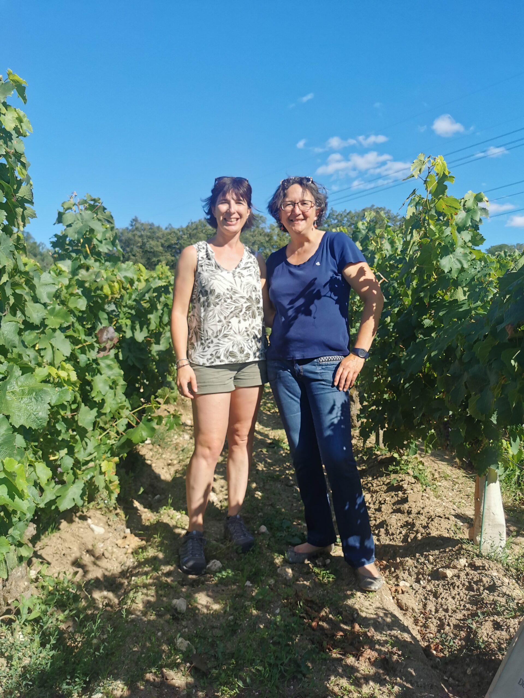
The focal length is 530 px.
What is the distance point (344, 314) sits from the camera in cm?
262

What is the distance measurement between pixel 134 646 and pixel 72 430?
50.3 inches

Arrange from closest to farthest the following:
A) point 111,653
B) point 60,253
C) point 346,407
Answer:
point 111,653 < point 346,407 < point 60,253

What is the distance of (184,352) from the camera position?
8.68 ft

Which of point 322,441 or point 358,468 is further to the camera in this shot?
point 358,468

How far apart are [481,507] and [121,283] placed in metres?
2.69

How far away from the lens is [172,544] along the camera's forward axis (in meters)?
3.07

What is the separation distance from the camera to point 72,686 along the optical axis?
1.97m

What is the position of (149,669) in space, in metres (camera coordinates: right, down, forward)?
(-0.45, 1.27, 2.12)

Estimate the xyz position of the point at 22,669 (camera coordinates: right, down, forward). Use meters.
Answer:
(-0.92, 1.23, 2.04)

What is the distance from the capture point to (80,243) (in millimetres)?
3955

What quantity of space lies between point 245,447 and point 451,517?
1.45 meters

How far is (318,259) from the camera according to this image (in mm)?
2570

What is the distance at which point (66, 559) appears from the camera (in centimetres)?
283

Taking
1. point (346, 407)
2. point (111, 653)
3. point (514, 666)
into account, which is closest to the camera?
point (514, 666)

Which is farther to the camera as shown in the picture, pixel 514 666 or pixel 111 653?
pixel 111 653

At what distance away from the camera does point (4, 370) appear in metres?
2.02

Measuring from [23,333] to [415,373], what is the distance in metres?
2.09

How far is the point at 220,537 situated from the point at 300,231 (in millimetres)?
1854

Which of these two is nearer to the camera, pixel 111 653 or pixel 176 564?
pixel 111 653

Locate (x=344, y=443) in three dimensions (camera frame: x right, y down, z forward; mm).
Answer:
(389, 443, 2512)

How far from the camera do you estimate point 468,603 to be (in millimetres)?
2482

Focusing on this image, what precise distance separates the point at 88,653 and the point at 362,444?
3.21m
